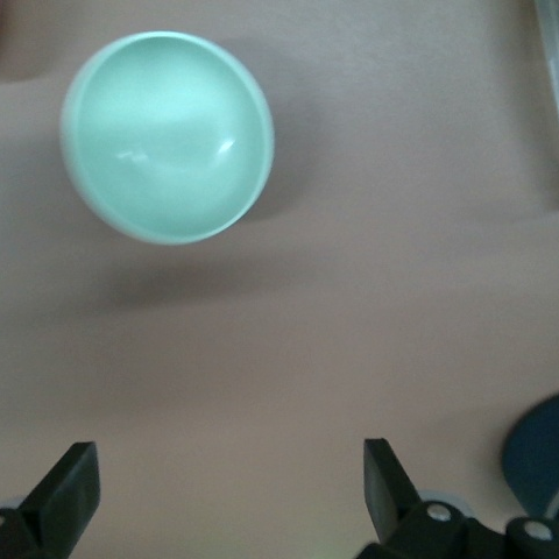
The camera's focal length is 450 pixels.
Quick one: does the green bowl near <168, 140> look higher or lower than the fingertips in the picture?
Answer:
higher
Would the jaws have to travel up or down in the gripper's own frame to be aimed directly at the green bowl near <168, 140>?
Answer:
up
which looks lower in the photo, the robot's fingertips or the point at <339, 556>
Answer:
the point at <339, 556>
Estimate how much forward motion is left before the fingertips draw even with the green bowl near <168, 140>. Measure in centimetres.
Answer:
19.2 cm
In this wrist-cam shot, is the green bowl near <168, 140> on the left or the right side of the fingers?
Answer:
left
